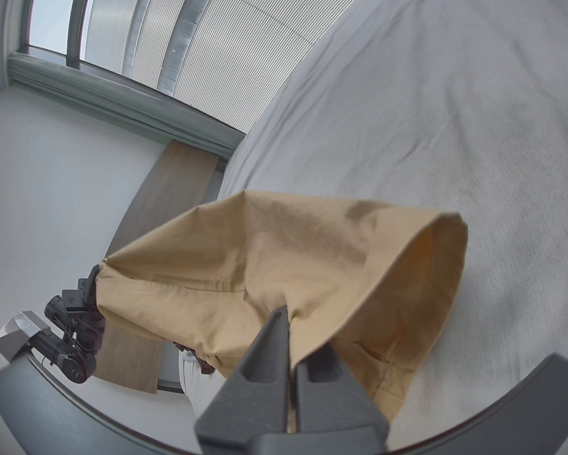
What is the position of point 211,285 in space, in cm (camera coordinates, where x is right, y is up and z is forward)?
(-8.7, -7.0, 21.7)

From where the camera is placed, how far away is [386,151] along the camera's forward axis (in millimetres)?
177

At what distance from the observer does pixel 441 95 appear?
124 millimetres

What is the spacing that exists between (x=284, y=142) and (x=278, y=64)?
84.9 cm

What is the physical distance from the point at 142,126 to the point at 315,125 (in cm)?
140.5

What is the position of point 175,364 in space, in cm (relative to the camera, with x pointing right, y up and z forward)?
(-51.3, -65.5, 73.0)

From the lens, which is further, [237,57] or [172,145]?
[172,145]

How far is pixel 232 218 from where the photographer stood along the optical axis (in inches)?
8.34

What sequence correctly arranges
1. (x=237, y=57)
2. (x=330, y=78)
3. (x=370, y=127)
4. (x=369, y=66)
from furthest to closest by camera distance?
1. (x=237, y=57)
2. (x=330, y=78)
3. (x=369, y=66)
4. (x=370, y=127)

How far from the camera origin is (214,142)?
4.080 ft

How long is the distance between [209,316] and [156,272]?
0.092 m

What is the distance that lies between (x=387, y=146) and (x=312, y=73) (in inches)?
20.36

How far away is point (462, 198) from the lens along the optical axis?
0.103m

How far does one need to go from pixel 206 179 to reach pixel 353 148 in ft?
3.972

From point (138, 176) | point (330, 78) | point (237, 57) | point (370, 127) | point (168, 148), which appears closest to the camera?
point (370, 127)

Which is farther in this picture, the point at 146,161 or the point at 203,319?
the point at 146,161

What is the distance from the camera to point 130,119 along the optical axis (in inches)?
39.68

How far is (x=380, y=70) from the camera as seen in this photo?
213 millimetres

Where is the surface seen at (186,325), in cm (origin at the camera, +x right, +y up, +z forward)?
(-10.1, -10.3, 17.6)

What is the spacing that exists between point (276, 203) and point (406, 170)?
12.4cm

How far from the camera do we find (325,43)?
1.714 ft

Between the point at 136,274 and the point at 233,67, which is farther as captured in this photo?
the point at 233,67

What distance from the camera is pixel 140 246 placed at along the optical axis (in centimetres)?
20.9
